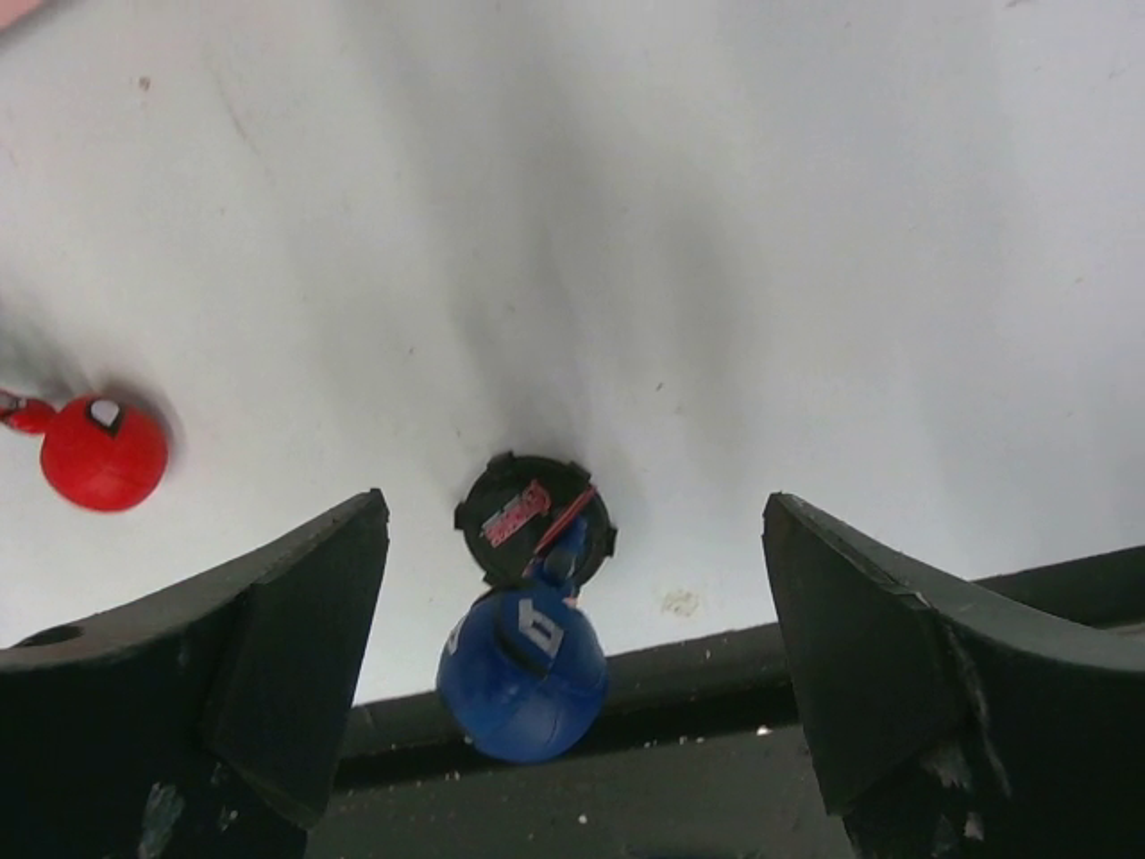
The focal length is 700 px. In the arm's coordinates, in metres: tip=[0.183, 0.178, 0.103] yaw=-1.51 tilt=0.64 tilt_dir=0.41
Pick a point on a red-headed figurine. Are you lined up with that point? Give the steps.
Red-headed figurine: pixel (104, 448)
Going straight down, the gripper lands at: (645, 408)
Error right in the picture ≈ -0.188 m
Error up in the picture ≈ -0.017 m
Picture right, in the arm's axes = (cos(yaw), sin(yaw)) = (cos(-1.51), sin(-1.51)) = (0.061, -0.998)
Picture up, in the arm's axes = (-sin(yaw), cos(yaw)) = (0.998, 0.061)
Move = error right · picture right + error up · picture up = -0.188 · (0.061, -0.998) + (-0.017) · (0.998, 0.061) = (-0.028, 0.187) m
Goal = tip + move = (0.183, 0.178) + (-0.028, 0.187) = (0.155, 0.365) m
Distance to move = √((-0.028)² + 0.187²) = 0.189 m
Lined up (within 0.02 m)? 0.189 ≥ 0.02, so no
